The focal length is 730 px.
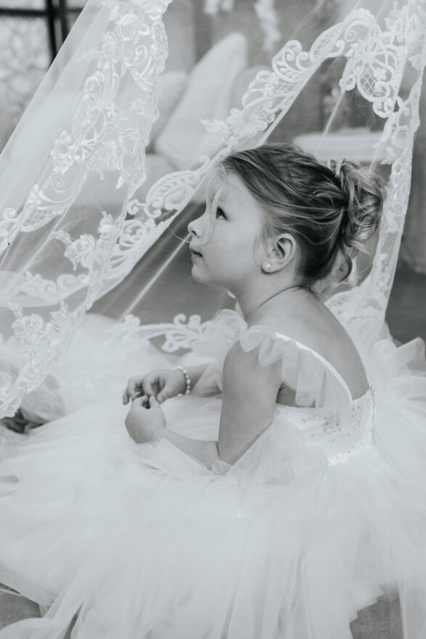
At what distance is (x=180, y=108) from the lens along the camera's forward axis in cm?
155

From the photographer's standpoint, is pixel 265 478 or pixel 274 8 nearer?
pixel 265 478

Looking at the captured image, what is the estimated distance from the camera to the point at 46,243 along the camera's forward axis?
1285 millimetres

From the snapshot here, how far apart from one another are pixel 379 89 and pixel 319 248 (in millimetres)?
487

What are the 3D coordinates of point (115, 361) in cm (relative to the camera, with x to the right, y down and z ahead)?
(-22, 10, 168)

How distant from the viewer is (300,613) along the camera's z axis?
1015 millimetres

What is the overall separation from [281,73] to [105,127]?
1.38ft

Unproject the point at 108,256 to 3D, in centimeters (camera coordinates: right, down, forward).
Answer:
(-19, -11, 131)

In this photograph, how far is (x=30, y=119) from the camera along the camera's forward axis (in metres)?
1.23

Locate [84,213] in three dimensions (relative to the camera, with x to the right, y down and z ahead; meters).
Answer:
(-0.23, -0.19, 1.29)

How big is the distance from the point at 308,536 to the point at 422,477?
272 mm

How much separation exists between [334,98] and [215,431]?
0.77 metres

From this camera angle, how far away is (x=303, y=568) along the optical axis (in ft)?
3.44

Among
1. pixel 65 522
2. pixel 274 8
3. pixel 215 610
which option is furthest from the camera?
pixel 274 8

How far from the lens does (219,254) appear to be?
4.18ft

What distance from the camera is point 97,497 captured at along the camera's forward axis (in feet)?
3.95

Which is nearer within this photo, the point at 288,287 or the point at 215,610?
the point at 215,610

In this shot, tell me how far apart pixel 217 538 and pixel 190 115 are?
0.88 m

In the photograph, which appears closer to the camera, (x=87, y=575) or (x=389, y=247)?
(x=87, y=575)

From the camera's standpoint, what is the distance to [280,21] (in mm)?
1475

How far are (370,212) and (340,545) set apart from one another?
0.58 metres

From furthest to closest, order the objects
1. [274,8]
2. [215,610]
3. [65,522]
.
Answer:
[274,8] > [65,522] > [215,610]

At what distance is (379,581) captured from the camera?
3.60ft
